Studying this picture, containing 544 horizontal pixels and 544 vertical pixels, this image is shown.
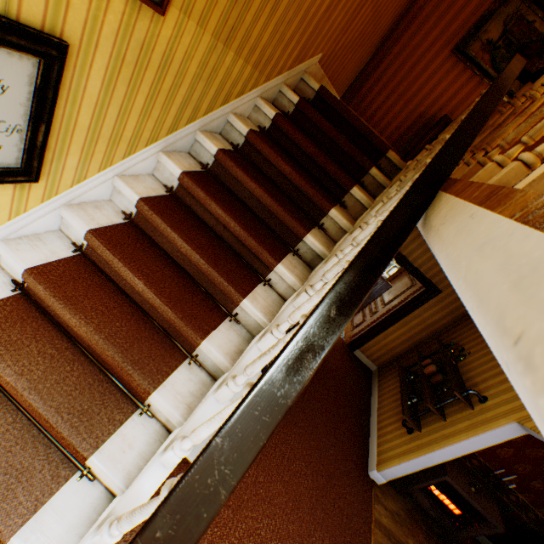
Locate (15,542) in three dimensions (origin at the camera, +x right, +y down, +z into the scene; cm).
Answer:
(-120, 127, 128)

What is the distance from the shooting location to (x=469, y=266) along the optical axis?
710 mm

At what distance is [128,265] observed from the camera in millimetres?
1829

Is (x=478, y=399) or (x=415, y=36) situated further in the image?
(x=415, y=36)

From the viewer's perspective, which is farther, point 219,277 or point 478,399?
point 478,399

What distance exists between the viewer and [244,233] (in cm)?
217

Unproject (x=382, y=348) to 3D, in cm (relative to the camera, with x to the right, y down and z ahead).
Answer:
(257, 177, 634)

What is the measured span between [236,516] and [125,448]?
7.02 feet

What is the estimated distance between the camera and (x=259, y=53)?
2279 millimetres

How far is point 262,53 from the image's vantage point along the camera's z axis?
7.56 feet

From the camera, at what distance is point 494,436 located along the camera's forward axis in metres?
3.45

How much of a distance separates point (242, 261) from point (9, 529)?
75.7 inches

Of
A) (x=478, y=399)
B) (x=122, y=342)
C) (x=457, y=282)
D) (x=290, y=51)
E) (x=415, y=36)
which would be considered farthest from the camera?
(x=415, y=36)

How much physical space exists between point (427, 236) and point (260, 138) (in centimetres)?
188

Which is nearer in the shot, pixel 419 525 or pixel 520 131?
pixel 520 131

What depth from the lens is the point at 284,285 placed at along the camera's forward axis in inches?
89.1

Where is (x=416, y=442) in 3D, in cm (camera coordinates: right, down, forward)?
(219, 259, 414)

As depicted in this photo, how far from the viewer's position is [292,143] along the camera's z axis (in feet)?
9.21

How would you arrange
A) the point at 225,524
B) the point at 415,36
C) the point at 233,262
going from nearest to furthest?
the point at 233,262 < the point at 225,524 < the point at 415,36

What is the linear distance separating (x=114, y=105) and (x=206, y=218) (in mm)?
950

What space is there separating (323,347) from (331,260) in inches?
50.7

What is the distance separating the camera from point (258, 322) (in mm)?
2018

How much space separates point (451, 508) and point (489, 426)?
226cm
